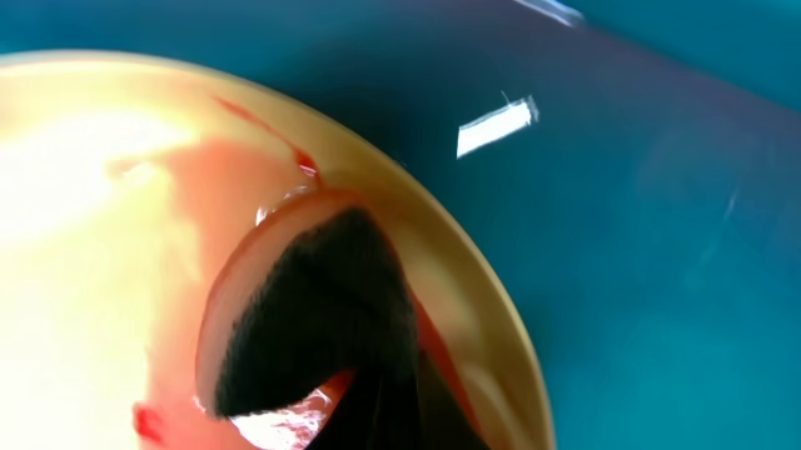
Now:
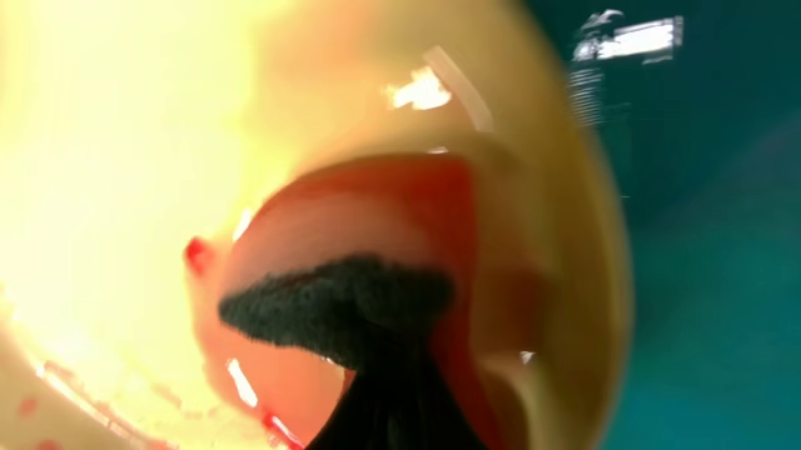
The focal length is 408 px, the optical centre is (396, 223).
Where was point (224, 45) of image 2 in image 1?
[136, 359]
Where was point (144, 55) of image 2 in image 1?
[65, 384]
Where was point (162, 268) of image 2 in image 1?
out of view
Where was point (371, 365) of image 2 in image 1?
on the gripper
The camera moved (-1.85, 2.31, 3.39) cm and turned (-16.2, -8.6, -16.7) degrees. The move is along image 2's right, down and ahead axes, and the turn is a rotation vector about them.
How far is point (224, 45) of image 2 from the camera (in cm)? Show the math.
Match in image 1: (136, 359)
Lens distortion: small
Without the rotation = (136, 359) rotated by (16.2, 8.6, 16.7) degrees = (211, 172)
Disparity in y = 172 - 45 = 127 px
Pixels from centre = 172 - 223 = -51 px
Depth = (focal length × move down - pixels from centre × move ahead) / disparity = (408 × 2.31 - (-51) × 3.39) / 127 = (942.48 - (-172.89)) / 127 = 1115.37 / 127 = 8.8 cm
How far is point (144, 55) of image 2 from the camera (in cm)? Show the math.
Match in image 1: (65, 384)
Lens distortion: small
Without the rotation = (65, 384) rotated by (16.2, 8.6, 16.7) degrees = (153, 175)
Disparity in y = 175 - 55 = 120 px
Pixels from centre = 175 - 223 = -48 px
Depth = (focal length × move down - pixels from centre × move ahead) / disparity = (408 × 2.31 - (-48) × 3.39) / 120 = (942.48 - (-162.72)) / 120 = 1105.2 / 120 = 9.2 cm
